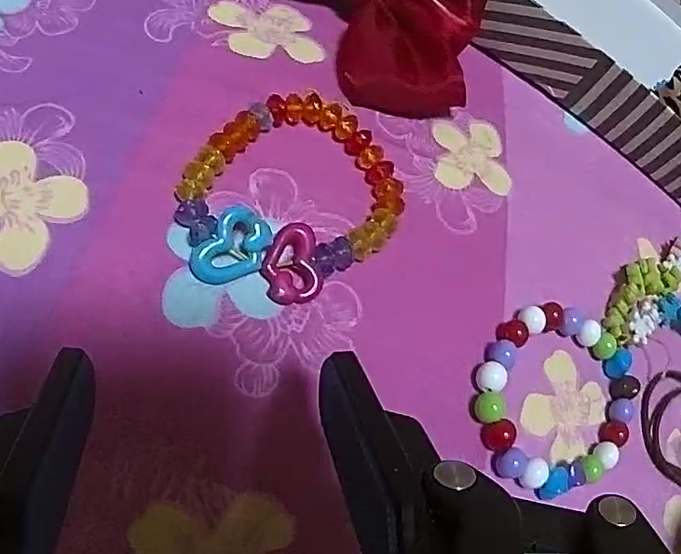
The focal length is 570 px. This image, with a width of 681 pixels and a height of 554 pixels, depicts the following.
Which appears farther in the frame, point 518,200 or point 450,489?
point 518,200

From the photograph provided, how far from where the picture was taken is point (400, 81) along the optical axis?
0.20m

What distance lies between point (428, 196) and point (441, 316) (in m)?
0.04

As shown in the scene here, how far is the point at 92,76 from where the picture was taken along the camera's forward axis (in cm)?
16.7

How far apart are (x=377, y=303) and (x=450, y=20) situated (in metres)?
0.12

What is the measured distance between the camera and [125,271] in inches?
5.72

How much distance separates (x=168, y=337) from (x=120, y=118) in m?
0.07

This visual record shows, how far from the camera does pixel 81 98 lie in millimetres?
162

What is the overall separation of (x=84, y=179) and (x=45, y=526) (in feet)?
0.35

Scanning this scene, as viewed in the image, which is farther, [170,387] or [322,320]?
[322,320]

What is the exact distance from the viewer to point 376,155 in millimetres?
189

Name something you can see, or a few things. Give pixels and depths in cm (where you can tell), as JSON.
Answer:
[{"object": "multicolour round-bead bracelet", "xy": [552, 404]}, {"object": "flower-bead strand", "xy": [664, 292]}, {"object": "striped open box", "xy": [632, 105], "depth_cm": 23.2}]

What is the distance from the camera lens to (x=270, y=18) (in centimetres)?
20.7

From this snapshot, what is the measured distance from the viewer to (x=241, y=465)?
5.40 inches

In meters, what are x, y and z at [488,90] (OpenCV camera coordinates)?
(0.067, -0.078, 0.235)

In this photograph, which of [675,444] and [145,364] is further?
[675,444]

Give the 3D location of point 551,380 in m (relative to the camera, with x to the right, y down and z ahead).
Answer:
(0.073, 0.035, 0.184)

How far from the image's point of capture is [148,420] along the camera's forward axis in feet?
0.43
